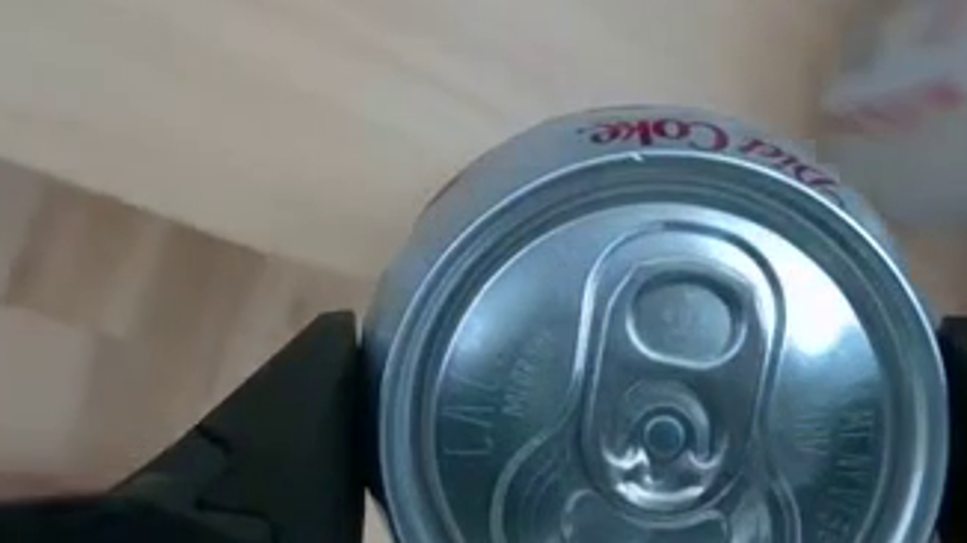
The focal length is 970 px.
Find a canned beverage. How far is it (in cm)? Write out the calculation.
Location: (651, 342)
Edge pixels: (381, 441), (942, 384)
Size in pixels = sqrt((942 - 381)^2 + (441 - 384)^2) = 564 px
Actual size ≈ 5.3 cm
Depth = focal length * actual size / size in pixels = 970 * 5.3 / 564 = 9.1 cm
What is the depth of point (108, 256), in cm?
35.0
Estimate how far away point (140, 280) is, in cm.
35.3
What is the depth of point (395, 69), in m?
0.24
